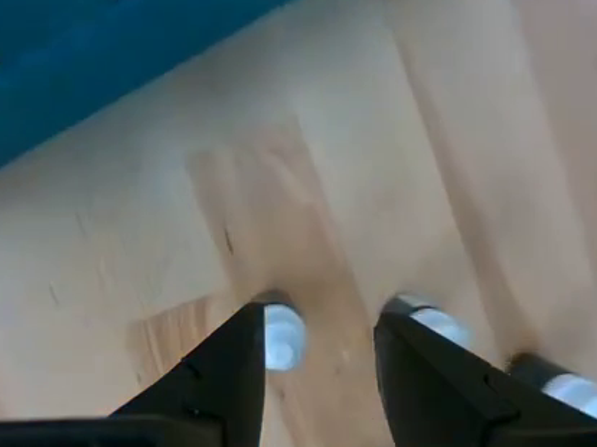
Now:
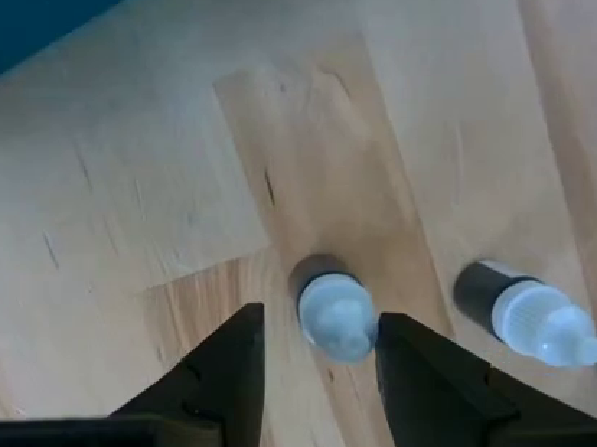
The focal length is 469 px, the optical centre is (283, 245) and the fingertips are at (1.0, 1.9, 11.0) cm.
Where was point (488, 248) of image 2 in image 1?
[405, 285]
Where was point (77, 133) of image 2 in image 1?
[77, 200]
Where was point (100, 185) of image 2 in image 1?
[93, 240]
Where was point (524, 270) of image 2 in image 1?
[435, 302]
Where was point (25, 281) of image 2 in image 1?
[30, 319]
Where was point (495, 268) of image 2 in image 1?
[409, 301]
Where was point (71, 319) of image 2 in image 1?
[66, 349]
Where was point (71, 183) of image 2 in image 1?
[71, 239]
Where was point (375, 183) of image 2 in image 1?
[313, 236]
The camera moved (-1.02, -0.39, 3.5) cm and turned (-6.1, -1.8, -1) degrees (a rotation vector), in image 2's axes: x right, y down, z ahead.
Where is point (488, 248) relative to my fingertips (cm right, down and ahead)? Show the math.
Match in image 1: (405, 285)
Lens distortion: small
Without the rotation = (405, 285) rotated by (6.1, 1.8, 1) degrees = (420, 237)
Parallax in x = 420 - 488 = -68 px
Pixels from centre = 420 - 283 = 137 px
Depth = (focal length · move right - pixels from centre · move ahead) / parallax = (469 · (-1.02) - 137 · 3.5) / (-68) = (-478.38 - 479.5) / (-68) = -957.88 / (-68) = 14.1 cm
Right of the camera = (x - centre x) · depth / focal length = (488 - 283) · 14.1 / 469 = 6.2 cm
Down from the camera = (y - centre y) · depth / focal length = (248 - 245) · 14.1 / 469 = 0.1 cm
From the fingertips = (right, down, depth) - fingertips = (6.2, 0.1, 14.1) - (1.0, 1.9, 11.0) = (5.2, -1.8, 3.1) cm
Between the fingers? no
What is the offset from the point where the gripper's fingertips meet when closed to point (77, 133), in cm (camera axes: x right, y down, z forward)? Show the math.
Match in image 1: (77, 200)
Lens distortion: small
Without the rotation = (77, 200) rotated by (6.1, 1.8, 1) degrees = (92, 146)
Parallax in x = 92 - 77 = 15 px
Pixels from centre = 92 - 283 = -191 px
Depth = (focal length · move right - pixels from centre · move ahead) / parallax = (469 · (-1.02) - (-191) · 3.5) / 15 = (-478.38 - (-668.5)) / 15 = 190.12 / 15 = 12.7 cm
Right of the camera = (x - centre x) · depth / focal length = (77 - 283) · 12.7 / 469 = -5.6 cm
Down from the camera = (y - centre y) · depth / focal length = (133 - 245) · 12.7 / 469 = -3.0 cm
From the fingertips = (right, down, depth) - fingertips = (-5.6, -3.0, 12.7) - (1.0, 1.9, 11.0) = (-6.6, -4.9, 1.7) cm
Between the fingers? no
